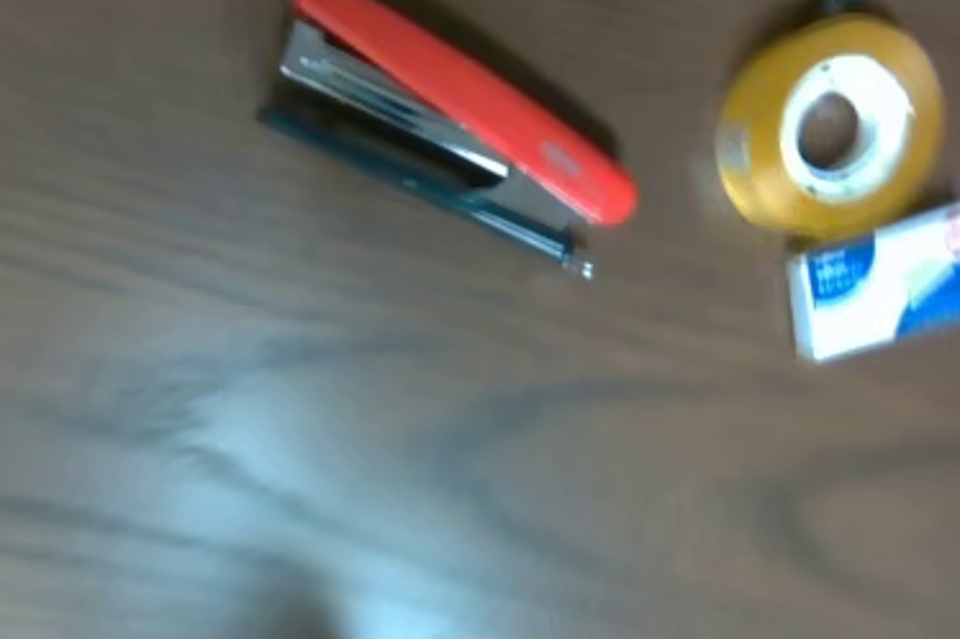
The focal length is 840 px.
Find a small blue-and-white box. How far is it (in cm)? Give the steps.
Pixel: (886, 286)
Edges: (875, 234), (903, 336)
Size in the image = √((903 - 875)² + (336 - 234)²) = 106 px
Physical size ≈ 3.1 cm
Distance from the camera = focal length · physical size / size in the image = 840 · 3.1 / 106 = 24.6 cm
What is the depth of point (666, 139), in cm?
23.6
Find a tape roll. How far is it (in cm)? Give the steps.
Pixel: (853, 57)
Edges: (720, 127), (943, 127)
Size in the image = 943 - 720 = 223 px
Physical size ≈ 5.9 cm
Distance from the camera = focal length · physical size / size in the image = 840 · 5.9 / 223 = 22.2 cm
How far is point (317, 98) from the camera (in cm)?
21.9
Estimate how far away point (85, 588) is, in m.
0.266
